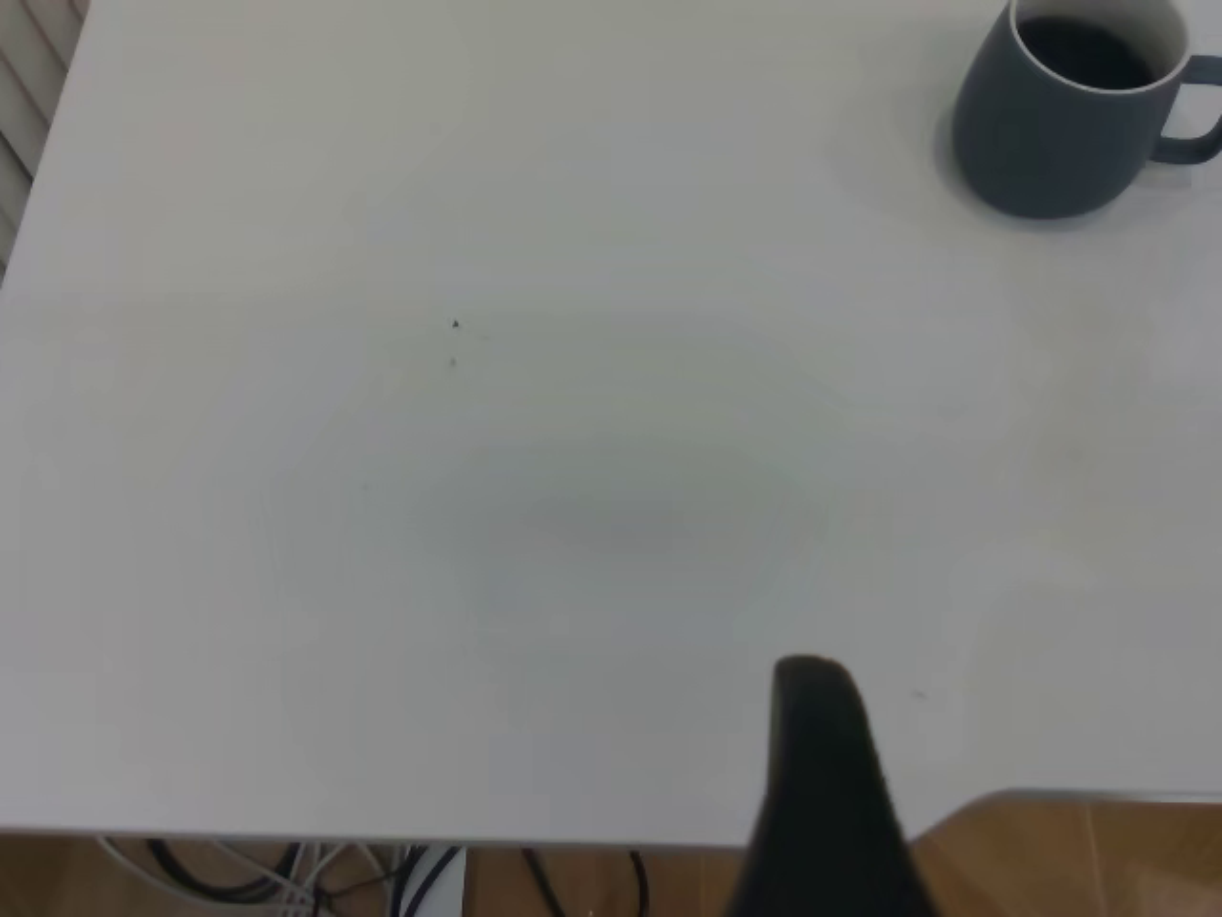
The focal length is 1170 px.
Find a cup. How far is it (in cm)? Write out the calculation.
Location: (1060, 115)
Opposite edges: (953, 109), (1171, 109)
Size in pixels = 1171 - 953 = 218 px
True size ≈ 9.6 cm
Distance from the camera = focal length · true size / size in pixels = 1170 · 9.6 / 218 = 51.5 cm
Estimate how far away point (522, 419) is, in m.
0.511
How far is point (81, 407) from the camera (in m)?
0.514
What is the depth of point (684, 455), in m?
0.502
